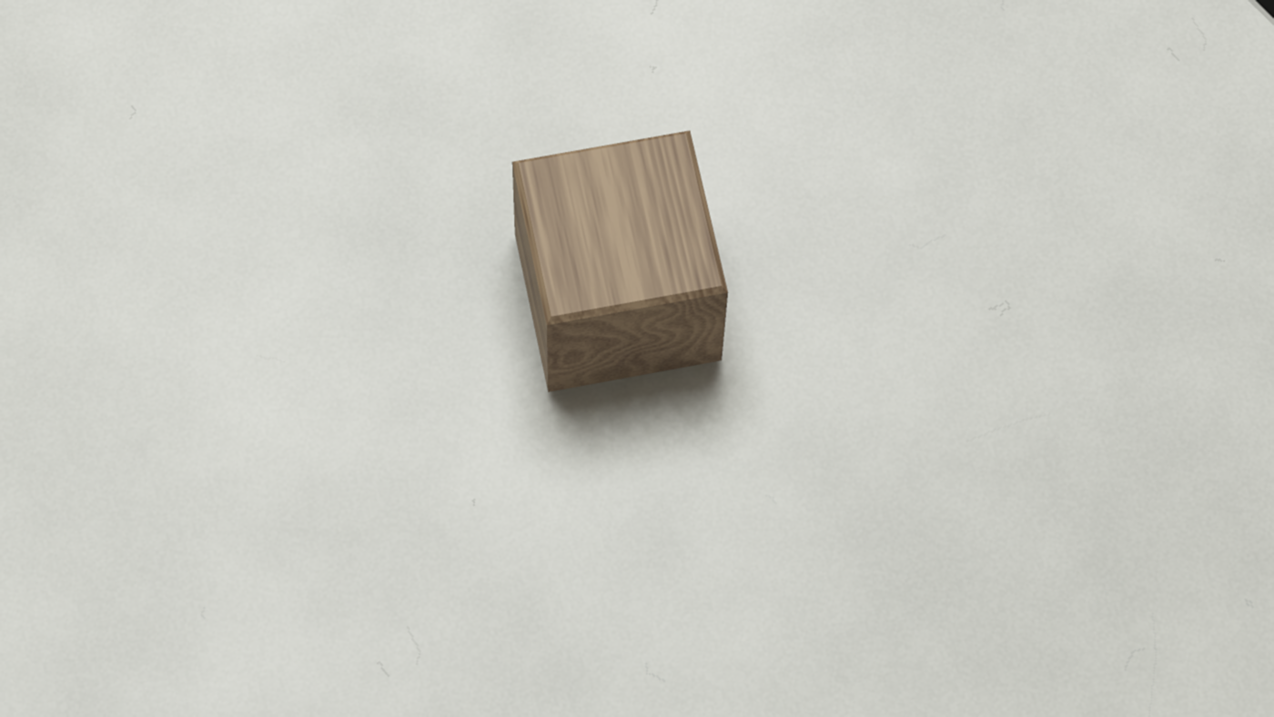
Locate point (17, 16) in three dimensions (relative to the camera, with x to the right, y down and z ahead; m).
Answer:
(-0.107, -0.059, 0.630)

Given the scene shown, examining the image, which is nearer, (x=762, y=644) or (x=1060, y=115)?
(x=762, y=644)

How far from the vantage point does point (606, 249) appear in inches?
22.90

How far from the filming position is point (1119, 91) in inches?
24.71

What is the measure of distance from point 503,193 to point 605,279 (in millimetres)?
45

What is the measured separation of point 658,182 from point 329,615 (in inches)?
3.46

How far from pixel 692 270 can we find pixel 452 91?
69 mm

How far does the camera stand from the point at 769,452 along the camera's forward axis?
60.0cm

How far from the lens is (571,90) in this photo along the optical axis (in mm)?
626

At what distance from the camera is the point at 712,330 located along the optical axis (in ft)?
1.946

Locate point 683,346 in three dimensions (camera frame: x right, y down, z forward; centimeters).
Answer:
(0.8, -0.2, 59.7)

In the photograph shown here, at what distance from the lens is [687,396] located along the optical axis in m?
0.604

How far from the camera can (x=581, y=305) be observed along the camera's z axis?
57.8 cm

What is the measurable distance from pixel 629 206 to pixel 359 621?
80mm

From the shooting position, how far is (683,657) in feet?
1.922

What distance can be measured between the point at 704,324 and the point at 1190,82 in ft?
0.336

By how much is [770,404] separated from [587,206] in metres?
0.048

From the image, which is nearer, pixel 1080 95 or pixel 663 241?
pixel 663 241

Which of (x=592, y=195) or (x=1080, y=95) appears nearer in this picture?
(x=592, y=195)

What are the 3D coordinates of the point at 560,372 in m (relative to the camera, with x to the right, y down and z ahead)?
(-0.013, 0.002, 0.596)

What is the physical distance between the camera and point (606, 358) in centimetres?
59.5
